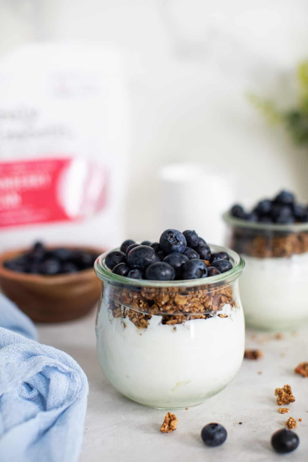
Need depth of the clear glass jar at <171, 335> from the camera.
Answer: From where the picture was taken, the clear glass jar at <171, 335> is about 14.8 inches away.
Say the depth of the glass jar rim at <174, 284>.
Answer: The camera sees the glass jar rim at <174, 284> at a depth of 14.6 inches.
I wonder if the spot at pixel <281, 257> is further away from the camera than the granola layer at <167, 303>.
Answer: yes
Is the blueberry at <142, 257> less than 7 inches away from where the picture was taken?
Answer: no
